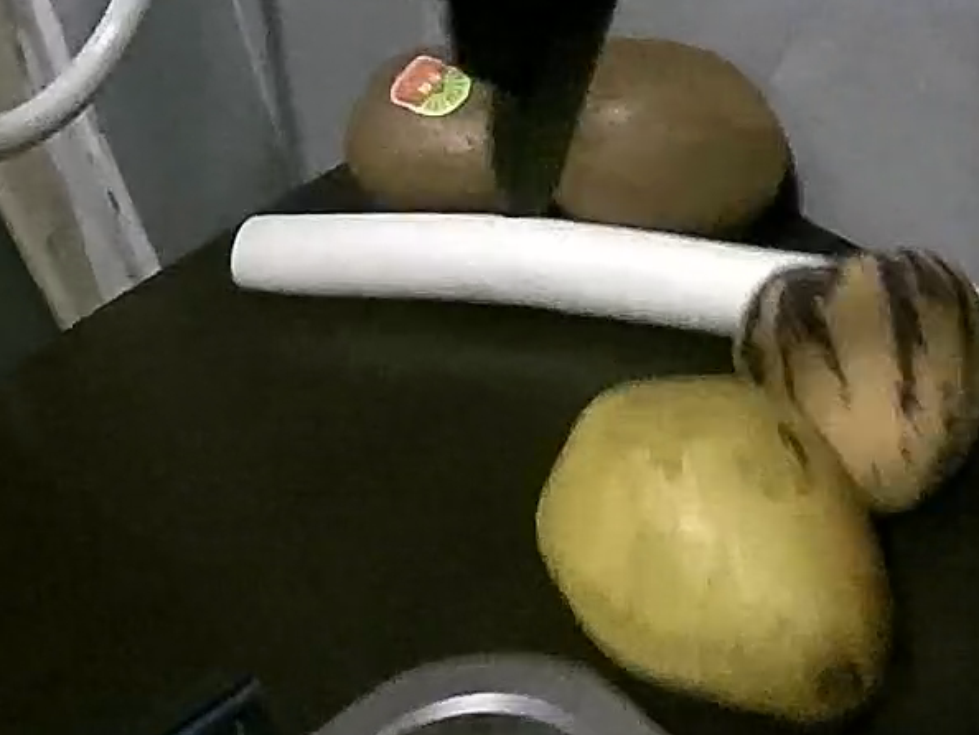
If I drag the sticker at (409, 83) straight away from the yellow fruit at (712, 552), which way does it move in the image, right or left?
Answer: Left
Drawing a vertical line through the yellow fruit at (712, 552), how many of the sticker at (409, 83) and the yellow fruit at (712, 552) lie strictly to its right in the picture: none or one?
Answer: None
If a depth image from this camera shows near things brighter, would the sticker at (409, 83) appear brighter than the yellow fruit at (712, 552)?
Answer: No
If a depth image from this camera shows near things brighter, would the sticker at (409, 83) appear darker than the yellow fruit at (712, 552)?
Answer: Yes
